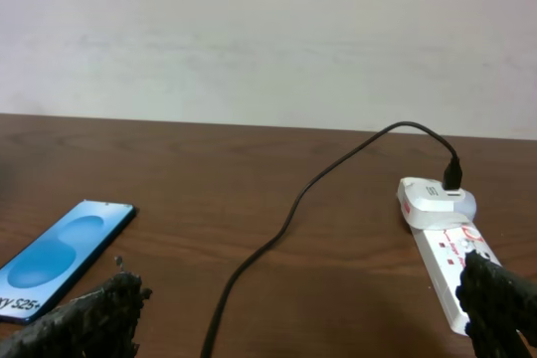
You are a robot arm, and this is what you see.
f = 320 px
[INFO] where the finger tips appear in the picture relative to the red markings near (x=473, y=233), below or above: below
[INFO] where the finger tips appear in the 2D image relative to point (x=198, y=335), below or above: above
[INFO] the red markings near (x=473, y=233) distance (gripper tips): 30 centimeters
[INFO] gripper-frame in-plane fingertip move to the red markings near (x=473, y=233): right by 19 centimeters, down by 12 centimeters
